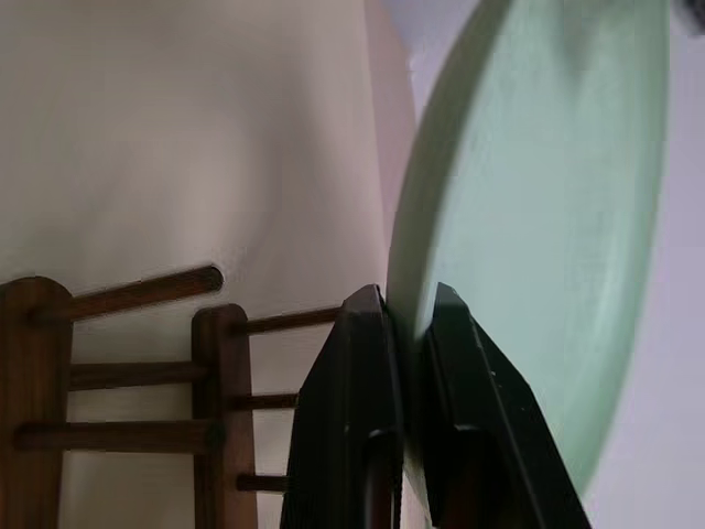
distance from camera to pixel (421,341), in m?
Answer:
0.071
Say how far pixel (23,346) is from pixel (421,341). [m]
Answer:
0.131
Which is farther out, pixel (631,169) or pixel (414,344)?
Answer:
pixel (631,169)
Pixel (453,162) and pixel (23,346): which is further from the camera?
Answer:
pixel (23,346)
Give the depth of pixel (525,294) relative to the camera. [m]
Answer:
0.149
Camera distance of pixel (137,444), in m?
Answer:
0.120
